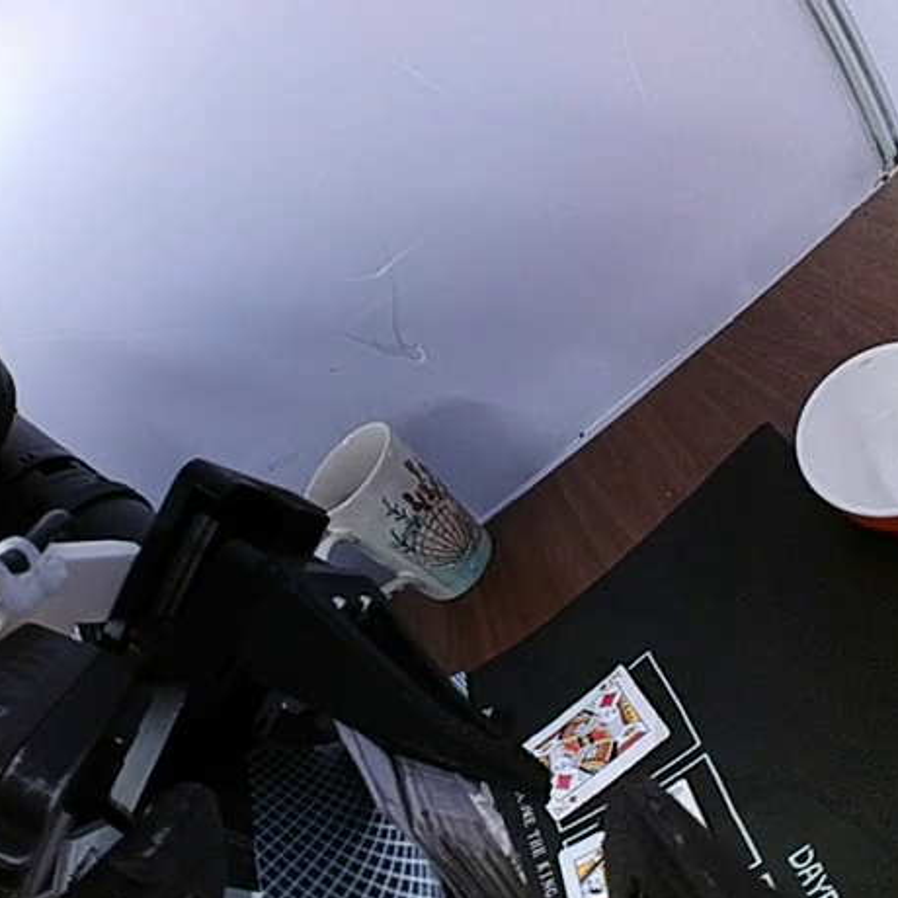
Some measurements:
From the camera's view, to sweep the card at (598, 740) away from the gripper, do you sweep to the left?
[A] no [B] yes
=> [A] no
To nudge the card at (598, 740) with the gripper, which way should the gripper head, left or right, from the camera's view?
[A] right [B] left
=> [A] right
